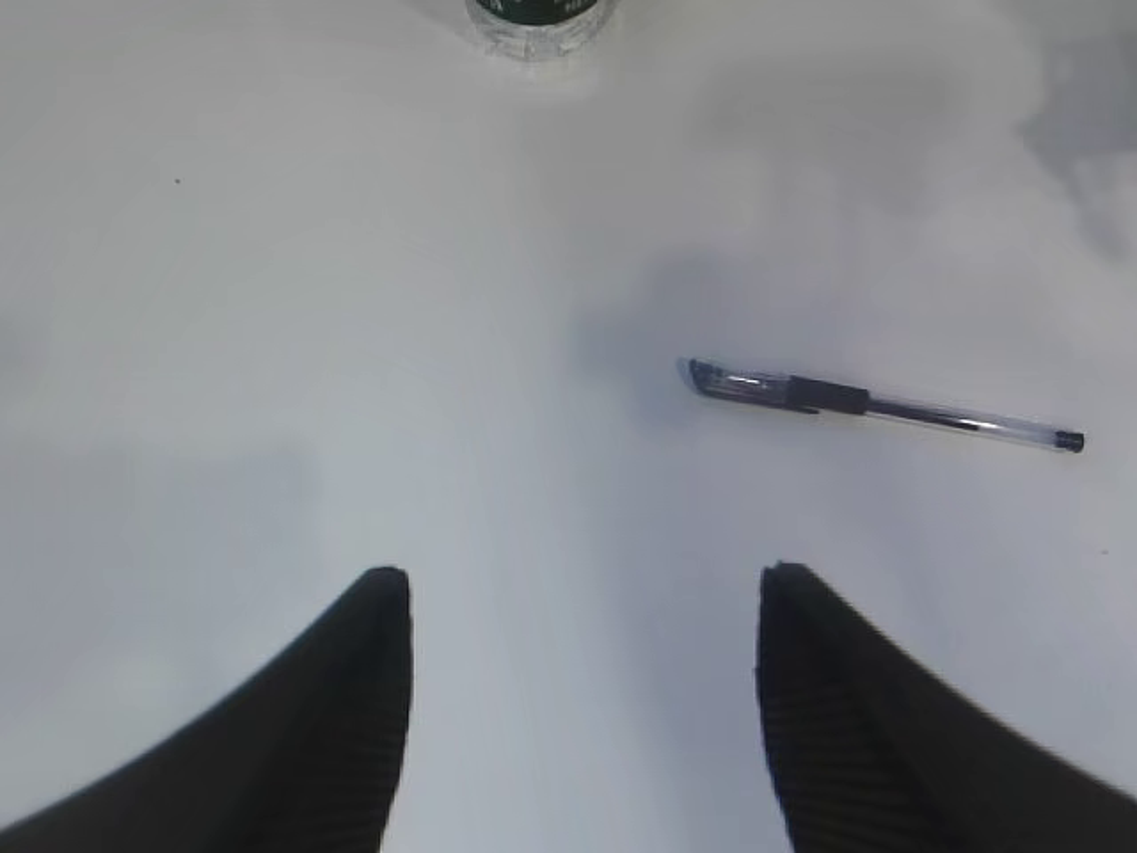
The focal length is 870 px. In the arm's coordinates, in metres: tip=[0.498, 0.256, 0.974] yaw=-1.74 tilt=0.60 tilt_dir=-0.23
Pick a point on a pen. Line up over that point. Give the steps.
Pen: pixel (759, 390)
Going straight down, the gripper lands at: (550, 610)
Offset right in the image ≈ 0.077 m
Offset up in the image ≈ 0.082 m
Image right, in the arm's axes = (cos(yaw), sin(yaw)) = (cos(-1.74), sin(-1.74)) = (-0.168, -0.986)
Image up, in the arm's axes = (-sin(yaw), cos(yaw)) = (0.986, -0.168)
Move = offset right × image right + offset up × image up = 0.077 × (-0.168, -0.986) + 0.082 × (0.986, -0.168) = (0.068, -0.090) m
Goal = tip + move = (0.498, 0.256) + (0.068, -0.090) = (0.566, 0.166) m
Length of the move = √(0.068² + (-0.090)²) = 0.113 m
Lined up to begin with (within 0.02 m)? 0.113 ≥ 0.02, so no
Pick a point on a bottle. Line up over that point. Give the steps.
Bottle: pixel (535, 31)
Going straight down, the gripper lands at: (550, 610)
Offset right in the image ≈ -0.010 m
Offset up in the image ≈ 0.219 m
Image right, in the arm's axes = (cos(yaw), sin(yaw)) = (cos(-1.74), sin(-1.74)) = (-0.168, -0.986)
Image up, in the arm's axes = (-sin(yaw), cos(yaw)) = (0.986, -0.168)
Move = offset right × image right + offset up × image up = -0.010 × (-0.168, -0.986) + 0.219 × (0.986, -0.168) = (0.218, -0.027) m
Goal = tip + move = (0.498, 0.256) + (0.218, -0.027) = (0.716, 0.229) m
Length of the move = √(0.218² + (-0.027)²) = 0.220 m
Lined up to begin with (within 0.02 m)? 0.220 ≥ 0.02, so no
